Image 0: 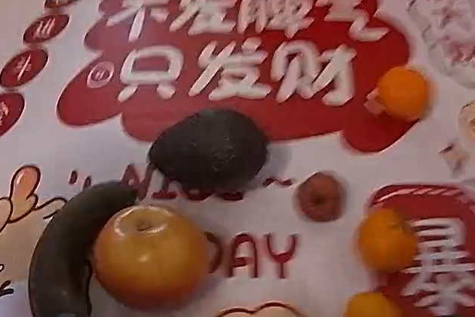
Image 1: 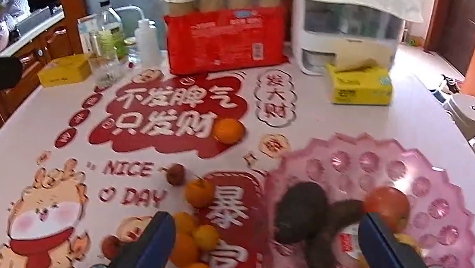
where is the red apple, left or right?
right
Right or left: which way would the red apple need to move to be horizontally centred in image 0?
right
